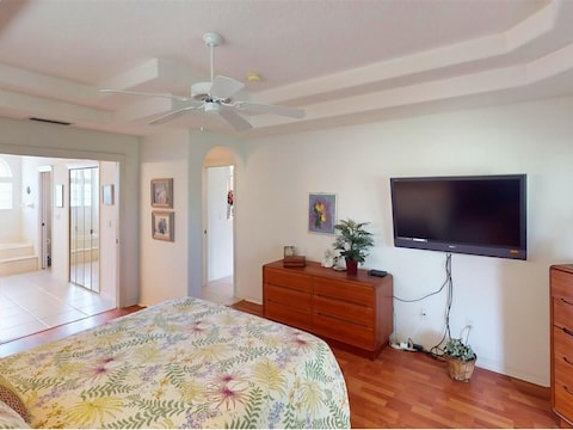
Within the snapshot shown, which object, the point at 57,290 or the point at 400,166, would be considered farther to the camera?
the point at 57,290

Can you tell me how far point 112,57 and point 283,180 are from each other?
7.31 ft

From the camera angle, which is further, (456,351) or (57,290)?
(57,290)

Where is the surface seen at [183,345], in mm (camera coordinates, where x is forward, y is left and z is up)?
(1925, 576, -738)

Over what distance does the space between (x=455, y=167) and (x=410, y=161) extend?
421 millimetres

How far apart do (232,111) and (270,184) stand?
2.25 metres

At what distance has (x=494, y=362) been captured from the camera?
280cm

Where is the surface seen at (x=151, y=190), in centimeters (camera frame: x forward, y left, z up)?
(451, 177, 32)

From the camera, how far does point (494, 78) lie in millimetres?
2303

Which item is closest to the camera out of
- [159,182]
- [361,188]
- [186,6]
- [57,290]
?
[186,6]

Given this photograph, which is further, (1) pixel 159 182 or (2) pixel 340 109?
(1) pixel 159 182

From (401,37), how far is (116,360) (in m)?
2.48

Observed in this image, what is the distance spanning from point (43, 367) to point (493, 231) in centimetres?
302

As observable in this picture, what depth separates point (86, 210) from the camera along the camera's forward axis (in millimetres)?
5356

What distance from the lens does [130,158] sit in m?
4.60

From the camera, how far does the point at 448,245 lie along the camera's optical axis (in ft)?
9.24

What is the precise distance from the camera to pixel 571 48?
1.87 metres

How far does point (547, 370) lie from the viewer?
8.36ft

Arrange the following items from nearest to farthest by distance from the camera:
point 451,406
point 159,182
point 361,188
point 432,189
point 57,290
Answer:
point 451,406 < point 432,189 < point 361,188 < point 159,182 < point 57,290

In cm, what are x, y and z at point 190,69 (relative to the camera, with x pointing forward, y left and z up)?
(265, 74, 113)

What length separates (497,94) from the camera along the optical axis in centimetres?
242

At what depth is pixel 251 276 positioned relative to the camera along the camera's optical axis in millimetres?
4652

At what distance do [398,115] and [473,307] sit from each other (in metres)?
1.88
